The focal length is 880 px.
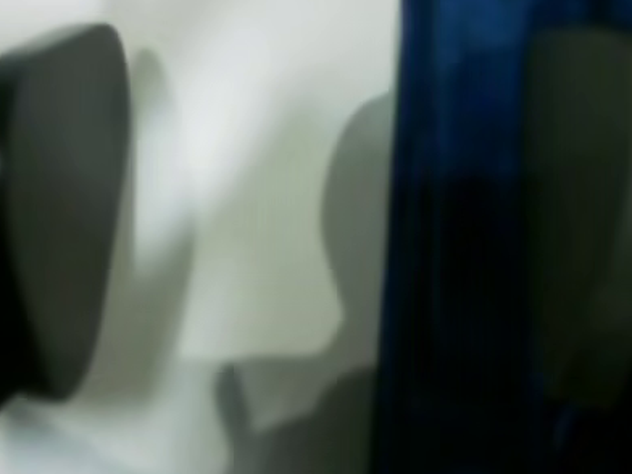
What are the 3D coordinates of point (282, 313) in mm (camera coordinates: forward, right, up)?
(134, -5, -11)

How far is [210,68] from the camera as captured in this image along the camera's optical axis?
123 mm

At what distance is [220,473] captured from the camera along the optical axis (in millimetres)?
140

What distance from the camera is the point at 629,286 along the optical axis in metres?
0.08

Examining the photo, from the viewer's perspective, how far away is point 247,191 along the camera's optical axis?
0.420ft

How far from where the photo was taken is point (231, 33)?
122 mm

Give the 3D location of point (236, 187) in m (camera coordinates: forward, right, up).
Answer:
(0.128, -0.011, 0.007)

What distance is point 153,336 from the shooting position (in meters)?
0.13

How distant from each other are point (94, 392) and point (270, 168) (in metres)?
0.04

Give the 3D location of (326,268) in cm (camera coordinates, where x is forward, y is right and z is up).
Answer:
(13.2, 0.2, -0.4)

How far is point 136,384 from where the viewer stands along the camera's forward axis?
0.14 metres

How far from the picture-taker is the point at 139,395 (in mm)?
136

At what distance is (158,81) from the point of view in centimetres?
12.3
